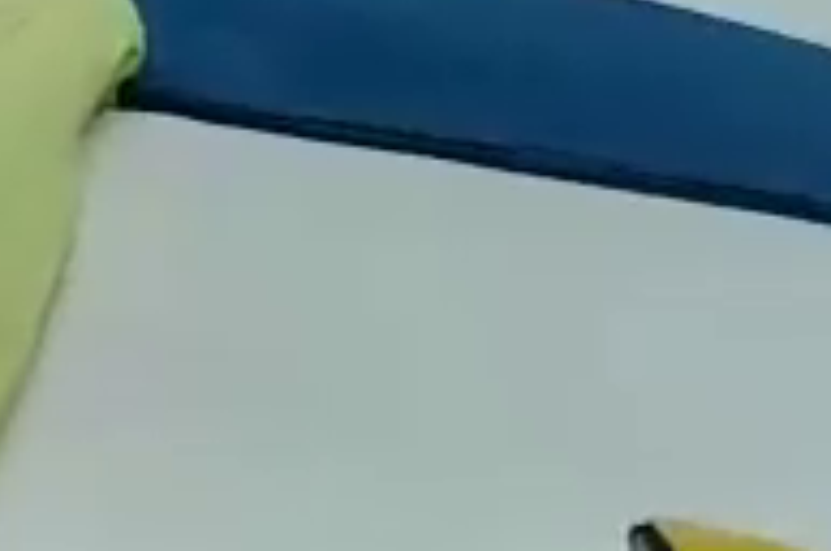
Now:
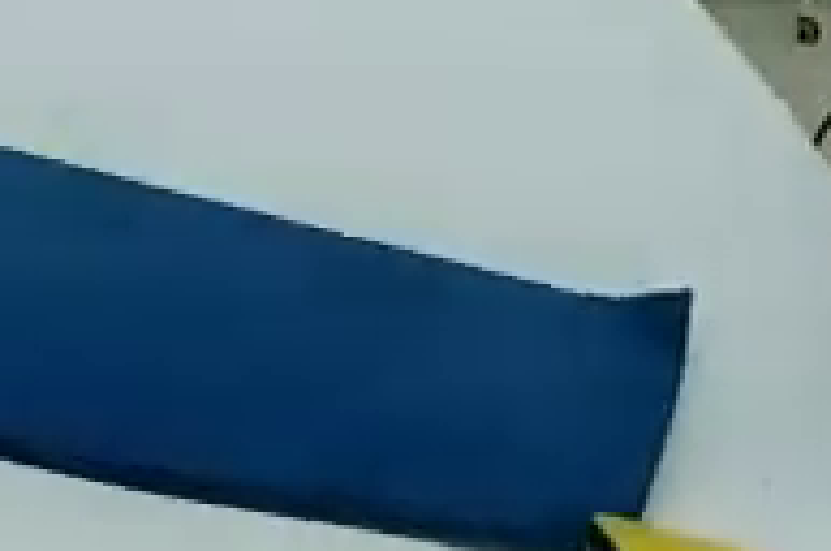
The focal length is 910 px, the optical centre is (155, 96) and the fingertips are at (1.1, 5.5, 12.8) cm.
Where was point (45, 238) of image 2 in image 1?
[502, 18]
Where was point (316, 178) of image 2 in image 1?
out of view
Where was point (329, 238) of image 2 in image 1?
[732, 27]
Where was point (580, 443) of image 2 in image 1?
out of view
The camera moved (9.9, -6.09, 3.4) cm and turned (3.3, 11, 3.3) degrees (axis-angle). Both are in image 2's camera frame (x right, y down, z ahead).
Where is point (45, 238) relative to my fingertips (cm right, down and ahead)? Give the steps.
In image 1: (502, 18)
Lens distortion: too large to triangulate
Estimated depth ≈ 29.0 cm
Right of the camera = (x - centre x) · depth / focal length = (45 - 155) · 29.0 / 910 = -3.5 cm
Down from the camera = (y - centre y) · depth / focal length = (238 - 96) · 29.0 / 910 = 4.5 cm
Offset = (right, down, depth) - fingertips = (-3.5, 4.5, 29.0) - (1.1, 5.5, 12.8) = (-4.6, -1.0, 16.2) cm
Between the fingers? no
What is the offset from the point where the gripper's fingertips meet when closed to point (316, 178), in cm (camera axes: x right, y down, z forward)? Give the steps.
In image 1: out of view, so can't triangulate
Estimated depth ≈ 30.4 cm
Right of the camera = (x - centre x) · depth / focal length = (316 - 155) · 30.4 / 910 = 5.4 cm
Down from the camera = (y - centre y) · depth / focal length = (178 - 96) · 30.4 / 910 = 2.7 cm
Offset = (right, down, depth) - fingertips = (5.4, 2.7, 30.4) - (1.1, 5.5, 12.8) = (4.3, -2.8, 17.6) cm
Between the fingers? no
